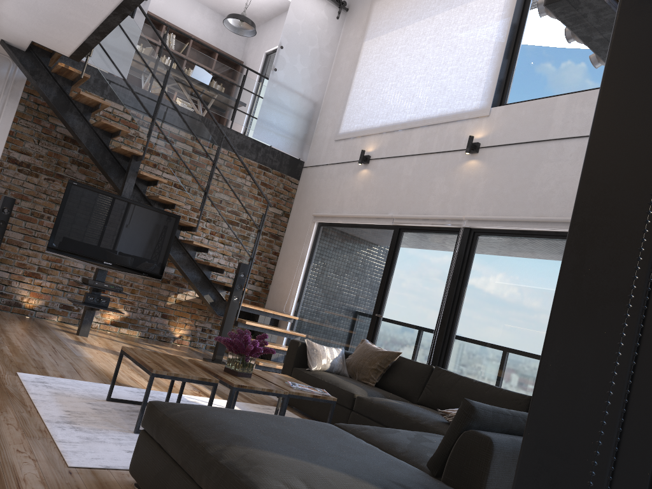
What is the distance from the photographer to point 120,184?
637cm

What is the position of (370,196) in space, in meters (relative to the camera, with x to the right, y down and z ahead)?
(0.54, -0.69, 6.86)

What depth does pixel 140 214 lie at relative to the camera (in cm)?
603

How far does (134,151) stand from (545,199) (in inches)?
163

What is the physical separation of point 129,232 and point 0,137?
5.74ft

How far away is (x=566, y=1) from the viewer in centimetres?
247

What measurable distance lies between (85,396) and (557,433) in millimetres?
3473

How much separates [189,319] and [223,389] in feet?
8.60

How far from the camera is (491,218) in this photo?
17.2 feet

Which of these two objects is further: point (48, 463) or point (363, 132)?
point (363, 132)

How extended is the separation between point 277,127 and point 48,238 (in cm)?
332

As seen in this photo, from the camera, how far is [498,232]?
17.3 feet

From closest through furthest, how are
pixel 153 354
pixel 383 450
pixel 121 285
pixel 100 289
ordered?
1. pixel 383 450
2. pixel 153 354
3. pixel 100 289
4. pixel 121 285

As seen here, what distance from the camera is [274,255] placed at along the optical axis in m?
8.13

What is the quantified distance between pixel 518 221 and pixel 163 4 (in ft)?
27.5

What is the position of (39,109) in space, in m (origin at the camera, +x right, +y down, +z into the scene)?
(-3.18, -1.60, 6.26)

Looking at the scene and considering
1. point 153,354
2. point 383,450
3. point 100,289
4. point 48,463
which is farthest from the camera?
point 100,289

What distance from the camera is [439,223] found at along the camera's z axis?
5802 mm

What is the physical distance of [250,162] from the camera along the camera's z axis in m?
7.81

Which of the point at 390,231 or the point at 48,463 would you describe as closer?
the point at 48,463

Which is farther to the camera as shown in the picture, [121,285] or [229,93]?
[229,93]

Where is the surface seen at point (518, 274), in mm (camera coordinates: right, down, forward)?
(1708, 191, 5006)

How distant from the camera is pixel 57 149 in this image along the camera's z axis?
252 inches
